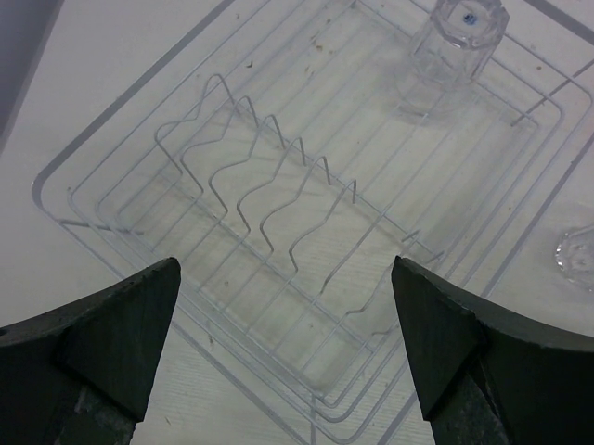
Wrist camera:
viewer distance to point column 287, row 69: 412mm
measured depth of point column 505, row 207: 386mm
point column 382, row 305 distance from point column 505, row 207: 172mm
range to point column 560, row 32: 432mm
